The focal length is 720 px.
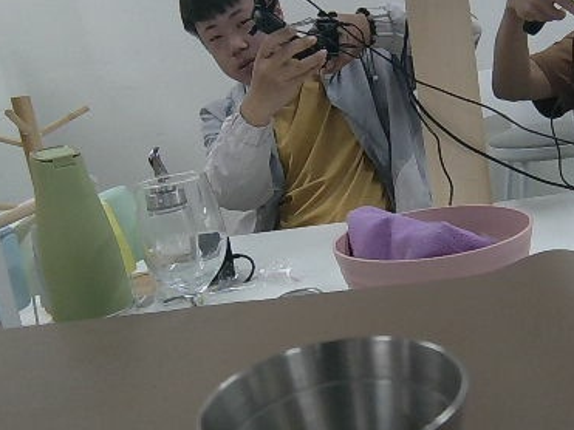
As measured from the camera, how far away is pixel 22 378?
0.494 meters

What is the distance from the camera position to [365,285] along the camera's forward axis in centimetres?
64.2

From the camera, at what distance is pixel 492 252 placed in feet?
1.983

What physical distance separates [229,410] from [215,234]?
544 millimetres

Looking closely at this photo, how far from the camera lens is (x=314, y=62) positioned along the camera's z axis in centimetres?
118.3

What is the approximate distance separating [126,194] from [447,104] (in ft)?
1.625

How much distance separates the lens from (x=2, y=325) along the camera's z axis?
2.440 feet

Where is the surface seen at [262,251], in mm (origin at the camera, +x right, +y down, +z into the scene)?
(-38, 57, 1143)

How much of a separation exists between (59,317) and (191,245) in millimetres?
131

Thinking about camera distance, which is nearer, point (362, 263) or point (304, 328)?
point (304, 328)

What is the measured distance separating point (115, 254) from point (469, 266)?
0.317 metres

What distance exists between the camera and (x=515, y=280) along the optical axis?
1.605 feet

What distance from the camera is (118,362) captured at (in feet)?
1.603

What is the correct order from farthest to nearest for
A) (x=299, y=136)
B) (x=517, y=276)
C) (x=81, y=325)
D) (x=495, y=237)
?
(x=299, y=136), (x=495, y=237), (x=81, y=325), (x=517, y=276)

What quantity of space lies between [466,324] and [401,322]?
0.044m

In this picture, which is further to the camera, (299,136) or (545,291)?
(299,136)

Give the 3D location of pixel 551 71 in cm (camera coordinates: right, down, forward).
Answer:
(53.2, -29.0, 141.2)

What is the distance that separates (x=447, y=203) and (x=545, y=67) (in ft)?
1.633

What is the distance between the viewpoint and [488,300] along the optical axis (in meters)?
0.467

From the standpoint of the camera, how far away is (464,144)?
3.534 feet

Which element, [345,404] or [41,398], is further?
[41,398]

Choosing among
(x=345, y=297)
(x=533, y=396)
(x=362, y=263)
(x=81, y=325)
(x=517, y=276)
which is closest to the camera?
(x=533, y=396)

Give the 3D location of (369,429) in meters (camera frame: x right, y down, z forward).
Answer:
(0.017, 0.044, 0.146)
